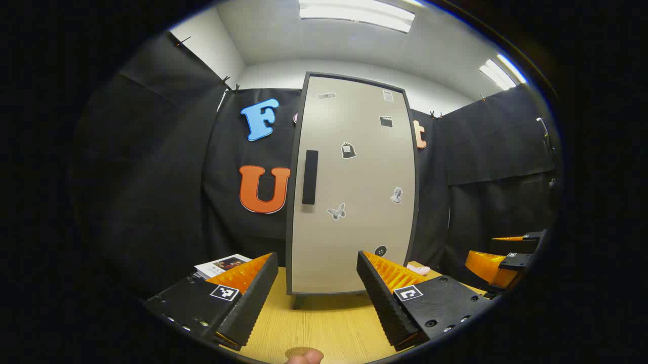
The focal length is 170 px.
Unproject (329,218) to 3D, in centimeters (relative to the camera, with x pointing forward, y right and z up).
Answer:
(39.6, 1.8, -9.9)

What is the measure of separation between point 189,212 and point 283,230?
542mm

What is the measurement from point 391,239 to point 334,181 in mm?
253

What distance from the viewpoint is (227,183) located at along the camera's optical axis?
2.614 feet

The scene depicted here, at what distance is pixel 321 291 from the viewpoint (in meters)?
0.379

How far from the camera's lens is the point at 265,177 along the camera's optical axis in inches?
33.07

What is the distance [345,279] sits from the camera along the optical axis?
0.388 meters

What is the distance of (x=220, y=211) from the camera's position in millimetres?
770

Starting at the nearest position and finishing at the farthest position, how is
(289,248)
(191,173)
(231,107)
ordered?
(289,248) < (191,173) < (231,107)

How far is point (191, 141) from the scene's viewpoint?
2.124 feet

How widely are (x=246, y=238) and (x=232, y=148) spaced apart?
602mm

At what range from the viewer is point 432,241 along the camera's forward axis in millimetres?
960

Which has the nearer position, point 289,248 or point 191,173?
point 289,248

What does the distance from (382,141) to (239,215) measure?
2.617 feet

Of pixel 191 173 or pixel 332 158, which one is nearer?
pixel 332 158

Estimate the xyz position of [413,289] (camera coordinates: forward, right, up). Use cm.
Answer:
(6.5, 5.4, -7.3)

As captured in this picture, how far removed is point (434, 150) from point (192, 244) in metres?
1.774

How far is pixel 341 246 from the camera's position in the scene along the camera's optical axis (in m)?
0.394

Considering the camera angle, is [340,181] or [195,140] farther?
[195,140]

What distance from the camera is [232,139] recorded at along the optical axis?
84.4 centimetres

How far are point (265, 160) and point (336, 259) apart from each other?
0.703 meters

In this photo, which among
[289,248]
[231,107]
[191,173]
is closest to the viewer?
[289,248]

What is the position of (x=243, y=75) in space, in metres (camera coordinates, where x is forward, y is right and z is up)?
(0.982, -0.694, 1.071)
